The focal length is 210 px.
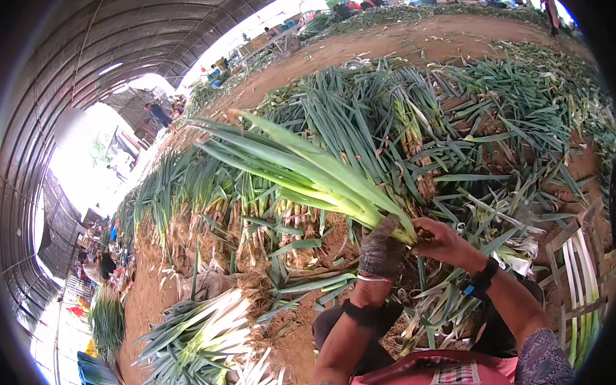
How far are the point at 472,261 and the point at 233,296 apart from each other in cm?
97.4

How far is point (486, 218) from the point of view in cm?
54.8

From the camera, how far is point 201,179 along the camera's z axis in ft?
4.71

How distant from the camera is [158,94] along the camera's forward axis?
8.42 m

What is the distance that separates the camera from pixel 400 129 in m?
0.93

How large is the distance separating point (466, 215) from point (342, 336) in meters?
0.69

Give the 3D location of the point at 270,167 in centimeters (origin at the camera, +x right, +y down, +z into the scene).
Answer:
(-7.6, -5.1, 41.5)

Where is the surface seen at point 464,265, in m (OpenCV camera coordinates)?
(0.258, 0.117, 0.254)

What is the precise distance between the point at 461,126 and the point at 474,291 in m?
0.99

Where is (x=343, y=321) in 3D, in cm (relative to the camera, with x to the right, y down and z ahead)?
(5.9, 21.4, 29.3)

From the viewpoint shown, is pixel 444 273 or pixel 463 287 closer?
pixel 463 287

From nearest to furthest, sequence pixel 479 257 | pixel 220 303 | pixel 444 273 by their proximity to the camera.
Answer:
pixel 479 257
pixel 444 273
pixel 220 303

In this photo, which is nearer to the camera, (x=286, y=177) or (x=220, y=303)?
(x=286, y=177)

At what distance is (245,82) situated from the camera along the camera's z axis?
405.3 cm

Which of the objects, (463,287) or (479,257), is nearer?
(479,257)

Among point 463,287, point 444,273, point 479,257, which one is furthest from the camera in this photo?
point 444,273

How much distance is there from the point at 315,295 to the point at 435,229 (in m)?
0.65

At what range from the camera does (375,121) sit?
1.13 meters

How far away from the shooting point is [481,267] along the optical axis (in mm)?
235

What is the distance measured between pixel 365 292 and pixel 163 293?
1974 mm

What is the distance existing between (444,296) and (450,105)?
110.9cm

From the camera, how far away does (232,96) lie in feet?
12.42

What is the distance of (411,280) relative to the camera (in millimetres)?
653
